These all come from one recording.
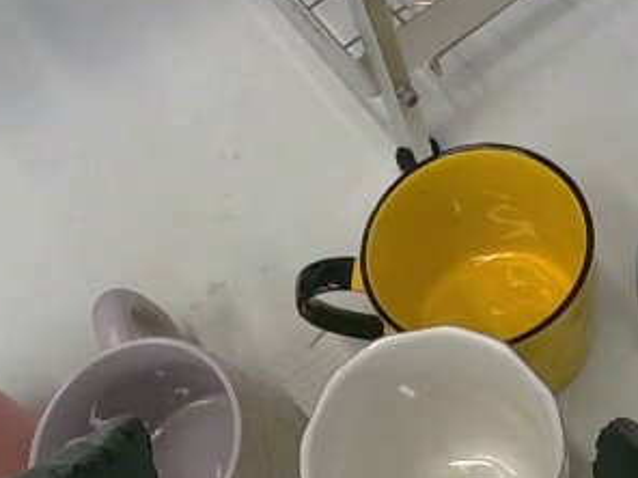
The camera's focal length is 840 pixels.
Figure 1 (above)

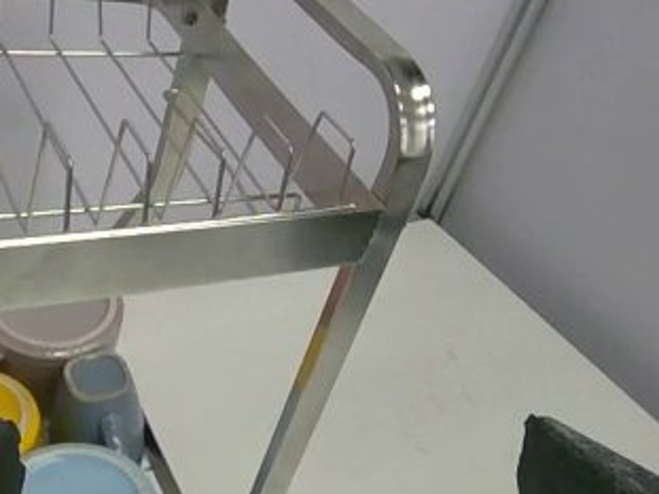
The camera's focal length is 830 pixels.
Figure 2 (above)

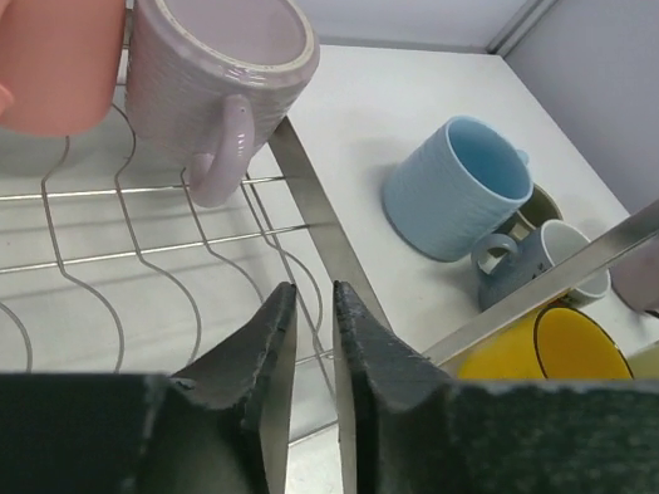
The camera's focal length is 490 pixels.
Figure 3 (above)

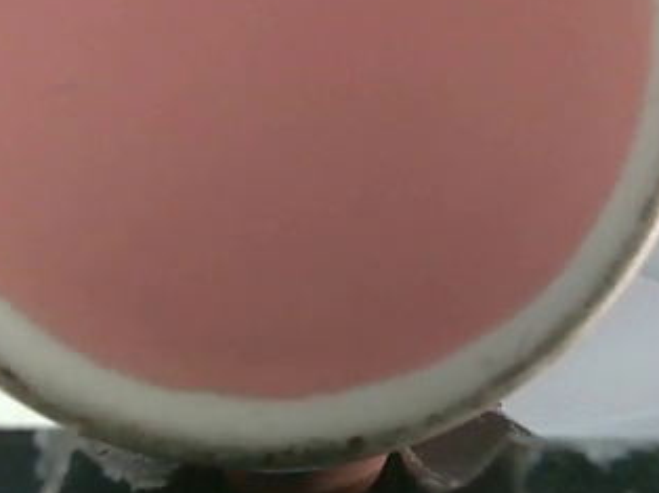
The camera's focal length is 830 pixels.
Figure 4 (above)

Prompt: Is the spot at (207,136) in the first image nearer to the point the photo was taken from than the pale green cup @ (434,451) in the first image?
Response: No.

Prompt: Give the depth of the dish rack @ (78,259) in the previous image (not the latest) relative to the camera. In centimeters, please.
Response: 27.3

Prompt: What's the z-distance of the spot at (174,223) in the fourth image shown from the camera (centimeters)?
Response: 6.4

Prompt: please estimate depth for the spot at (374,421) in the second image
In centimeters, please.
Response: 77.4

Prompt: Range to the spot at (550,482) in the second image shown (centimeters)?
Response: 13.2

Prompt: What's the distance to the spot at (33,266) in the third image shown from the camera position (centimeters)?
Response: 26.8

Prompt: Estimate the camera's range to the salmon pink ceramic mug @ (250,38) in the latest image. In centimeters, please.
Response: 6.3

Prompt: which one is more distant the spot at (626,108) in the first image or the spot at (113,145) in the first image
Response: spot at (113,145) in the first image

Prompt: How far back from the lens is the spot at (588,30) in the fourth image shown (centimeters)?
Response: 6.2

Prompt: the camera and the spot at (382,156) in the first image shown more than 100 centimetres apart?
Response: No.

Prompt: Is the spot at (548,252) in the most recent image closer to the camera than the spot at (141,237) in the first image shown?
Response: Yes.

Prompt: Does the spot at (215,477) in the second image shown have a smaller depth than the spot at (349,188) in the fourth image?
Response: No.

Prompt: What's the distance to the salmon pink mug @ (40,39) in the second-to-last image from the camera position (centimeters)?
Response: 21.6

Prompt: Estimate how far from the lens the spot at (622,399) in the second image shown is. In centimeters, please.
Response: 91.3

